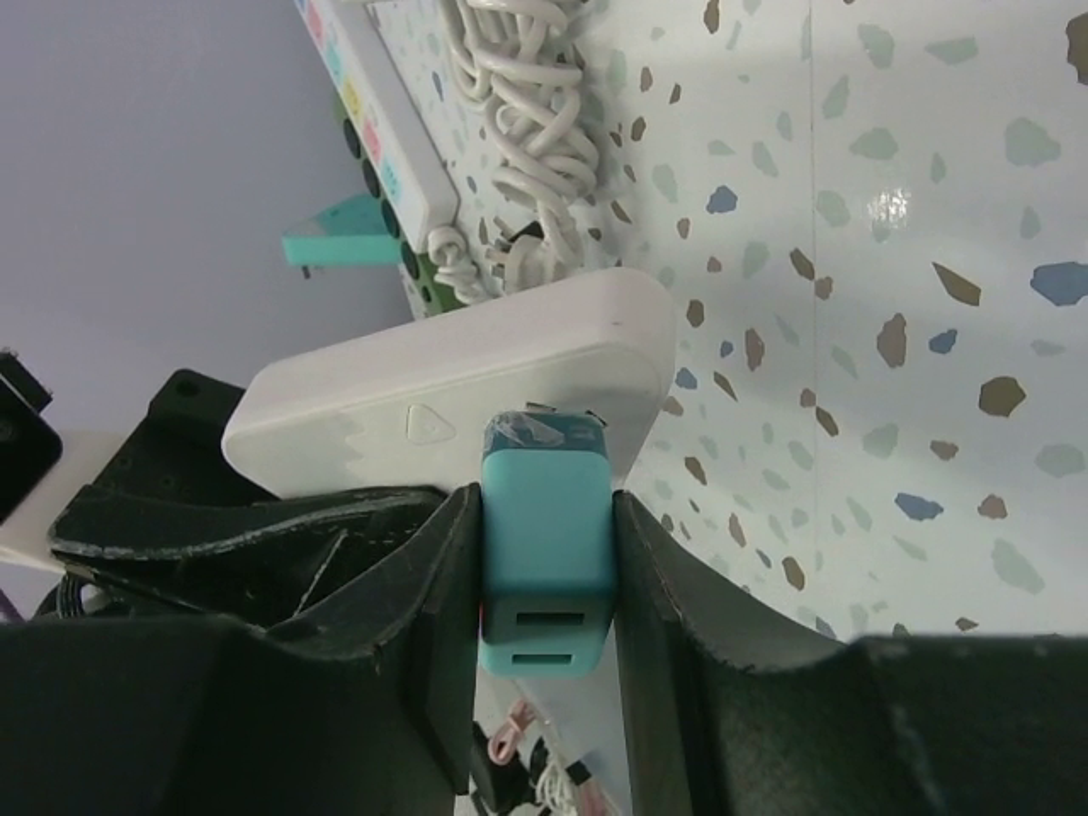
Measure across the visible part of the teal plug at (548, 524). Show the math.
True size ≈ 5.7 cm
Opposite edges: (546, 678), (551, 409)
Size in the image = sqrt((551 - 546)^2 + (678 - 409)^2) = 269 px
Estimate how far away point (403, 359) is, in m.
0.173
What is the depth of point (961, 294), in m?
0.208
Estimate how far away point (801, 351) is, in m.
0.277
